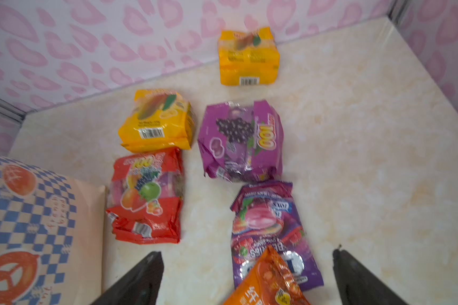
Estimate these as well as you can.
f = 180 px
Input: The purple pouch near (241, 131): which way does the yellow pouch near (158, 126) have to move to get there, right or left?
Output: right
Input: Someone wants to drag the purple pouch near (241, 131) to the red pouch near (144, 203). Do they drag it right or left in the picture?
Output: left
Input: which way does the red pouch near (144, 203) move in the image to get to the yellow pouch near (158, 126), up or down?
Output: up
Input: On the screen, to get to the red pouch near (144, 203), which vertical direction does the purple pouch near (241, 131) need to take?
Output: down
